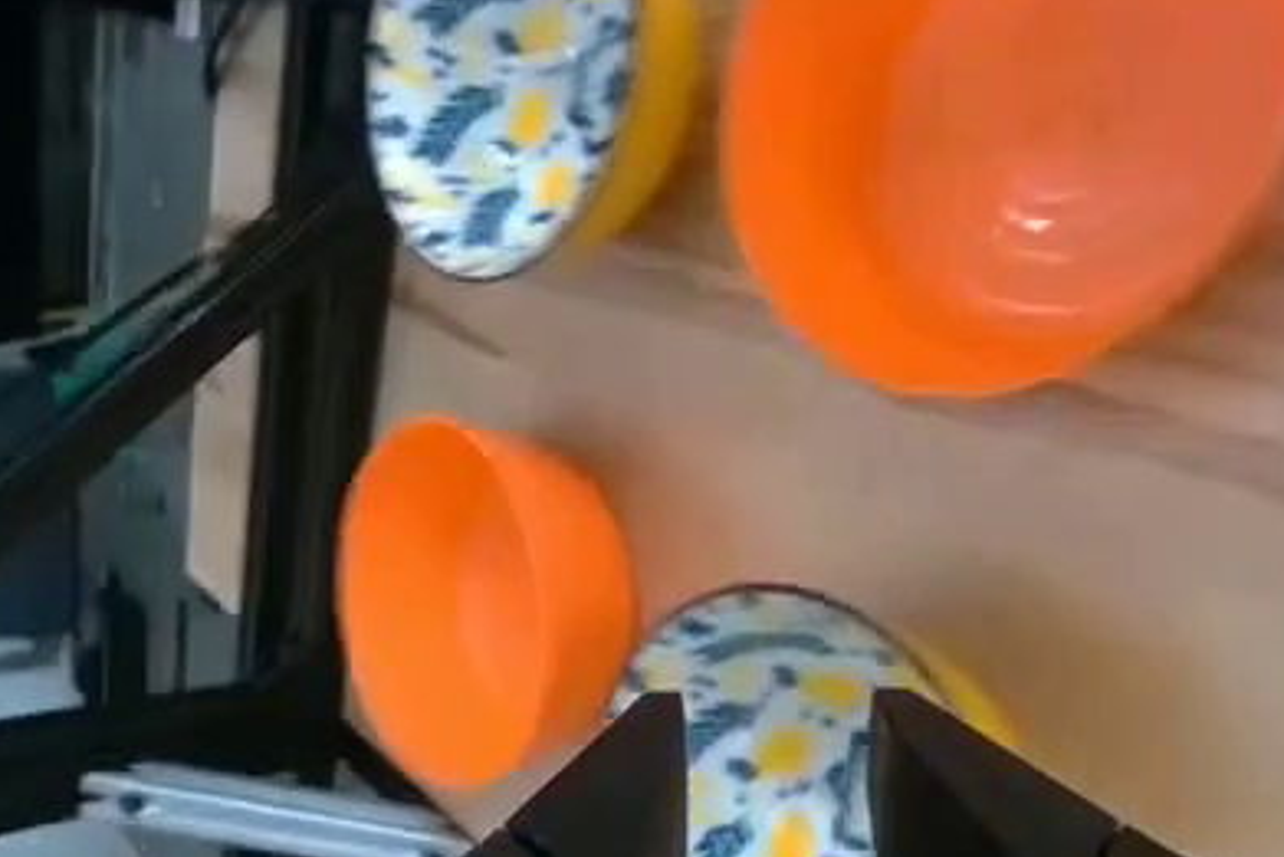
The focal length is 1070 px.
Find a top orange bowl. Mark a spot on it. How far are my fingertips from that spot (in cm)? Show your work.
Where the fingertips would meet: pixel (793, 728), depth ~ 10.9 cm
Top orange bowl: pixel (1013, 119), depth ~ 22.7 cm
Forward = object depth - fingertip depth = 22.7 - 10.9 = 11.8 cm
Right of the fingertips ~ 5.8 cm
Down from the fingertips ~ -11.0 cm
Straight-line distance = sqrt(forward**2 + right**2 + down**2) = sqrt(11.8**2 + 5.8**2 + (-11.0)**2) = 17.1 cm
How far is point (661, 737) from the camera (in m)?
0.09
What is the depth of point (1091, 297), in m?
0.22
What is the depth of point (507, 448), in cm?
32.0
